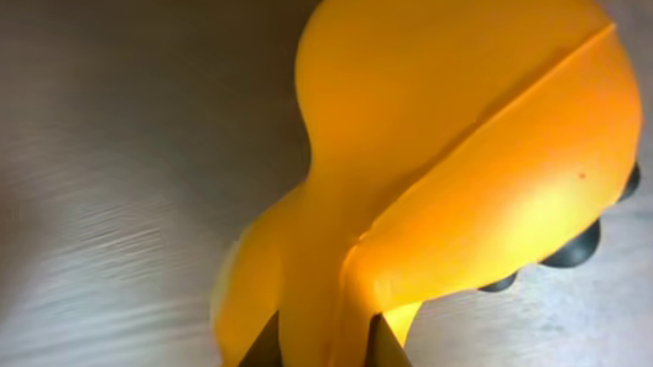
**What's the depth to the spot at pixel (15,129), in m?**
about 0.141 m

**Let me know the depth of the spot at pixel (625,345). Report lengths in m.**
about 0.218 m

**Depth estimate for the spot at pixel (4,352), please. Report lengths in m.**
about 0.200 m

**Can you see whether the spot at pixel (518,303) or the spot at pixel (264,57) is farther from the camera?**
the spot at pixel (518,303)

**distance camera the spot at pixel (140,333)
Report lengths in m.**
about 0.196 m

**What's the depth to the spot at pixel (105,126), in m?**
about 0.143 m

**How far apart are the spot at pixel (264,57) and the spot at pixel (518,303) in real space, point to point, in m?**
about 0.166 m

